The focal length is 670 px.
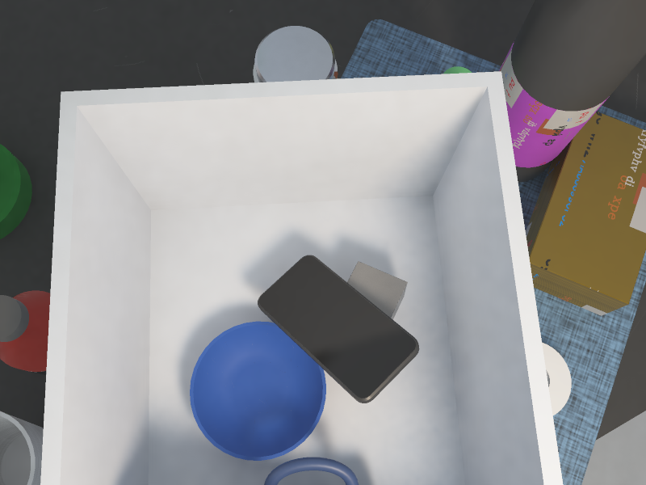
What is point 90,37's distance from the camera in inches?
28.20

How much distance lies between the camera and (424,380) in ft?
2.032

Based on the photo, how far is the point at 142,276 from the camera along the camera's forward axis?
2.005ft

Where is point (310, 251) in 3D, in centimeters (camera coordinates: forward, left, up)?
(65.2, 1.2, -0.9)

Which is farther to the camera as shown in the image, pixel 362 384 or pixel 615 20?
pixel 362 384

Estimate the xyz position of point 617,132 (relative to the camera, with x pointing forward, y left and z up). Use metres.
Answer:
(0.630, -0.275, 0.103)

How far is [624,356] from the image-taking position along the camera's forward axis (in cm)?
63.2

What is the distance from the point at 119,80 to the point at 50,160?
4.31 inches

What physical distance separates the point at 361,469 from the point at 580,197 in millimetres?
313

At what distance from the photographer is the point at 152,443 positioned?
0.601 meters

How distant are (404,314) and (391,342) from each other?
0.097m

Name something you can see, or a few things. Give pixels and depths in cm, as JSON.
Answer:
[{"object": "phone", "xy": [338, 328], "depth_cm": 56.1}, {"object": "bowl", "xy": [257, 392], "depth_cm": 61.0}, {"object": "box", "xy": [592, 217], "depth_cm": 60.6}]

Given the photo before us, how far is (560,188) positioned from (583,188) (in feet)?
0.070

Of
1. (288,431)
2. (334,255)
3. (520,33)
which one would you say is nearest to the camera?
(520,33)

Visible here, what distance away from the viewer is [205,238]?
0.654 m

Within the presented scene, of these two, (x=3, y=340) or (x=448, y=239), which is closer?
(x=3, y=340)

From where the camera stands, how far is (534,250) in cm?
59.7

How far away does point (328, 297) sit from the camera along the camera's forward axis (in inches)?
22.84
